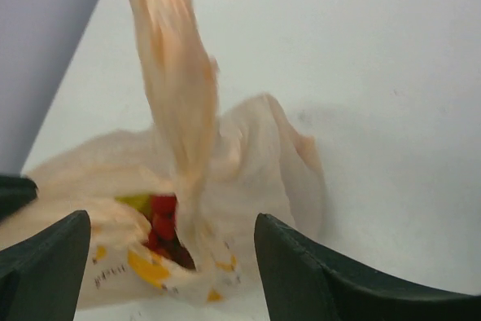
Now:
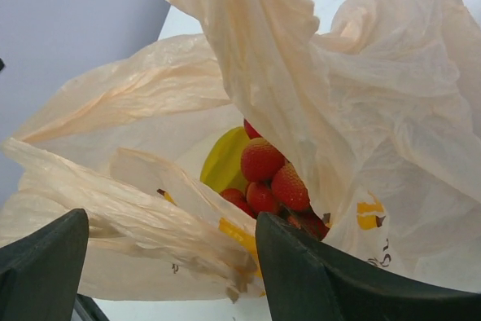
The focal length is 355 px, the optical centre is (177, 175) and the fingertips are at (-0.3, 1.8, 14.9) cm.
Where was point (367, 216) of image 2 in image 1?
[225, 265]
